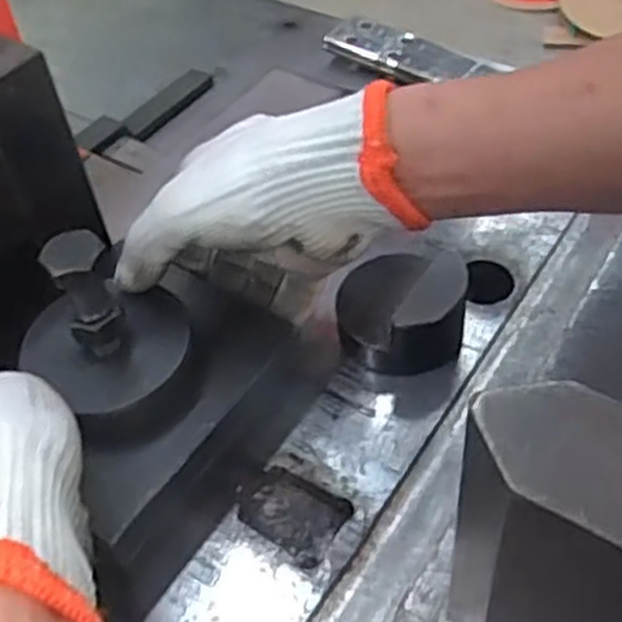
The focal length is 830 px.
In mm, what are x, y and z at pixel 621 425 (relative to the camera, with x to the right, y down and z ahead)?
(84, 31, 224)

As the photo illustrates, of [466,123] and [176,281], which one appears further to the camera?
[176,281]

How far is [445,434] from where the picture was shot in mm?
407

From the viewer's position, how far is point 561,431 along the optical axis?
22.3 centimetres

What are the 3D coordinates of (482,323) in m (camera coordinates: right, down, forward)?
(0.092, 0.006, 0.444)

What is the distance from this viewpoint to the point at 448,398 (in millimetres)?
418

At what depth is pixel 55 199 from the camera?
40.3 cm

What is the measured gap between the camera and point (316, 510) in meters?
0.399

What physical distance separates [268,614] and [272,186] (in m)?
0.178

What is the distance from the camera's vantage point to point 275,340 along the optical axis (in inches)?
16.22

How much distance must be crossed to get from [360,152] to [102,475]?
0.564 feet

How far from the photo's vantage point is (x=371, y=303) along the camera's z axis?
1.436ft

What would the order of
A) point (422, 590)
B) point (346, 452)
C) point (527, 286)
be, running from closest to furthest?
point (422, 590), point (346, 452), point (527, 286)

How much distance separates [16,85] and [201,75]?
543mm

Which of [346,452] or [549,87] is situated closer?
[549,87]

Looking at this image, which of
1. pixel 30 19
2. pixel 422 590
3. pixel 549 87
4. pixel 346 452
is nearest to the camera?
pixel 549 87

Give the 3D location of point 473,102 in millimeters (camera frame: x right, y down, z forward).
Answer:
(64, -81, 315)

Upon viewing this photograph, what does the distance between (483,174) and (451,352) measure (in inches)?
5.19

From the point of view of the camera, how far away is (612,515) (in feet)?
0.679

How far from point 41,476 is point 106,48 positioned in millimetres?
779

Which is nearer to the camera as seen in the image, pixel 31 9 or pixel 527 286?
pixel 527 286

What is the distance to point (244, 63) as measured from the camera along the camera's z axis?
0.906m
